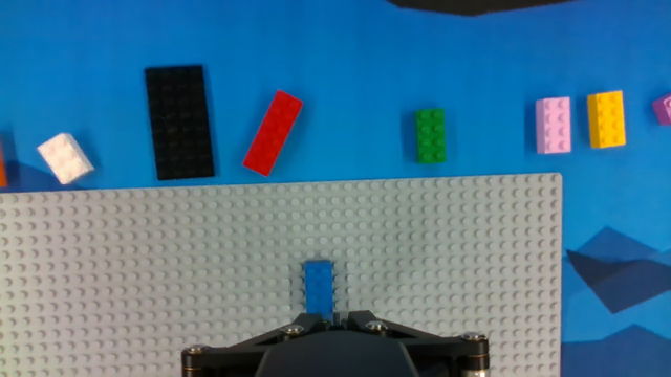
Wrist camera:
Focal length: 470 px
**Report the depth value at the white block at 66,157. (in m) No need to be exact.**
0.26 m

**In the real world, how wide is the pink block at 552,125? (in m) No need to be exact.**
0.02 m

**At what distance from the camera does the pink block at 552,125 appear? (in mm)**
282 mm

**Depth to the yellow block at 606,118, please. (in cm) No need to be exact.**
28 cm

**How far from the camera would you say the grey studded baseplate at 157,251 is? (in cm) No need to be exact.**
28 cm

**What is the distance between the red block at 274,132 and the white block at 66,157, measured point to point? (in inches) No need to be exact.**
4 in

